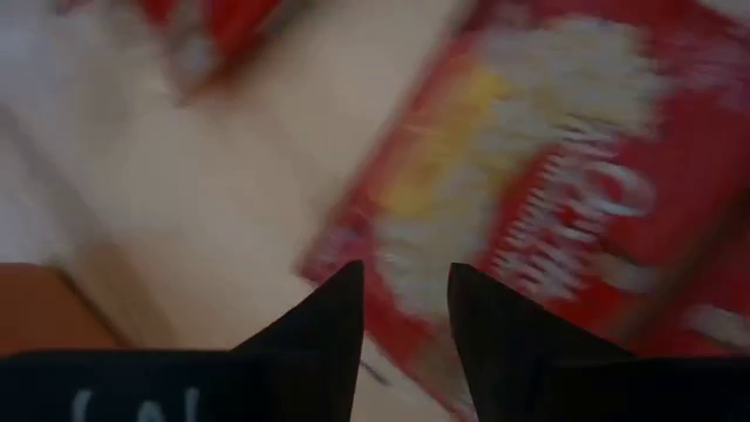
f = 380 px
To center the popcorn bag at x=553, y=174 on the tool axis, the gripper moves 2.1 inches to the right and 0.9 inches up.
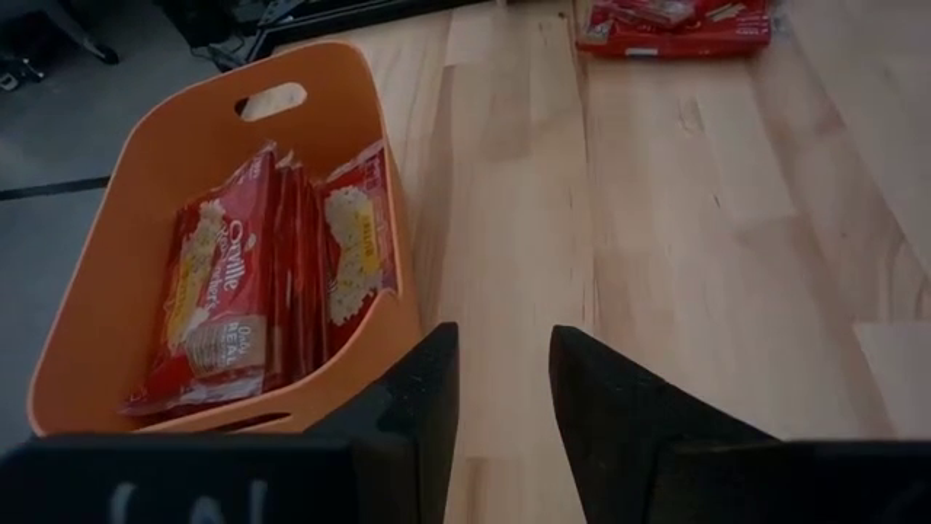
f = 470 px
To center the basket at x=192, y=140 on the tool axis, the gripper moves 9.2 inches to the left and 0.9 inches up.
